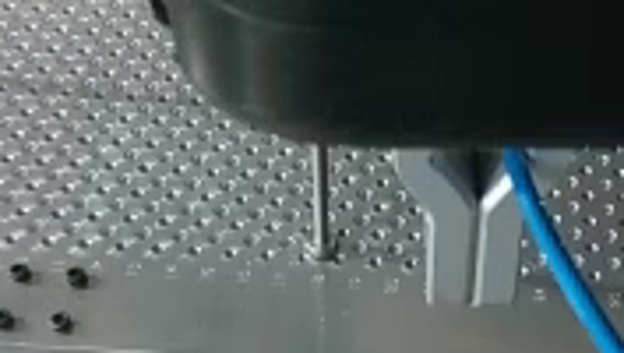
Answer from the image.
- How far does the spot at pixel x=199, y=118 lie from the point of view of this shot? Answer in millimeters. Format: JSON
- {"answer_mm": 669}
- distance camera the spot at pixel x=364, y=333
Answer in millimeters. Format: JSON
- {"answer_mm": 555}
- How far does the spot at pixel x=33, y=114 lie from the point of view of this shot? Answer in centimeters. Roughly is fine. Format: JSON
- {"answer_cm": 67}
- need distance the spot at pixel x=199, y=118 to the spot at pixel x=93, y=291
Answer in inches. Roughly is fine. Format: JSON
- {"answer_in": 6}
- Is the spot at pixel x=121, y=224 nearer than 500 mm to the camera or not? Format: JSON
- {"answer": false}
